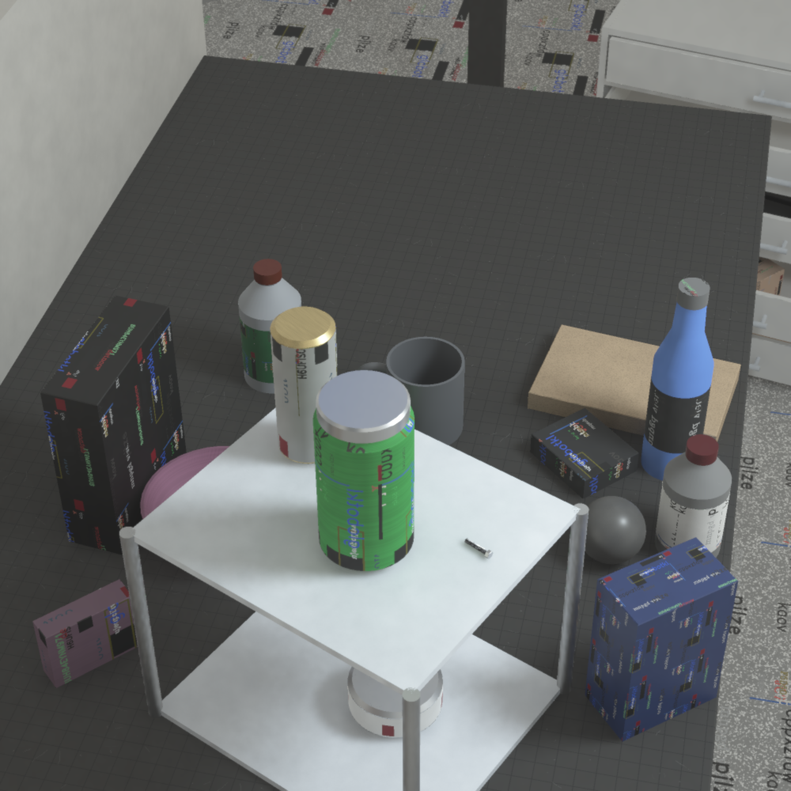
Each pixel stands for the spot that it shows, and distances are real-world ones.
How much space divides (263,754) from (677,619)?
0.380m

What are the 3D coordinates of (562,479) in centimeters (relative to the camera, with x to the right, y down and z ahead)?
(17.4, 8.8, 172.0)

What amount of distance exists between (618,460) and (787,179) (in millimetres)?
1534

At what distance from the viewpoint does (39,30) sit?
1816 mm

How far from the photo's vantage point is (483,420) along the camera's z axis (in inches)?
70.67

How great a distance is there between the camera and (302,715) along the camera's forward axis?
1.484 m

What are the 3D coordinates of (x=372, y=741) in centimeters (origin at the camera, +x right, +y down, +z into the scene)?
(-2.1, 30.6, 146.2)

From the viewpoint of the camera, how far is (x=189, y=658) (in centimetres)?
154.4

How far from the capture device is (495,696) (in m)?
1.499

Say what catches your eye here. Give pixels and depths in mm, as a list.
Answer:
- bottle [259, 319]: 1765 mm
- box [85, 633]: 1501 mm

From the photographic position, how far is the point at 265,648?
1.544m

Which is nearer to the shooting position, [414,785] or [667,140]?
[414,785]

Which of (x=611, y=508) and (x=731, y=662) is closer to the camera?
(x=611, y=508)

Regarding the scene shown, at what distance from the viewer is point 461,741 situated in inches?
57.54

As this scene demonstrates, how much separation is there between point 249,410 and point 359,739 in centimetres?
46.7

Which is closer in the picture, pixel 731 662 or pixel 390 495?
pixel 390 495

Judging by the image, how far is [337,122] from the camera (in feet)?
7.418

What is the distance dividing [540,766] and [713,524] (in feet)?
1.004
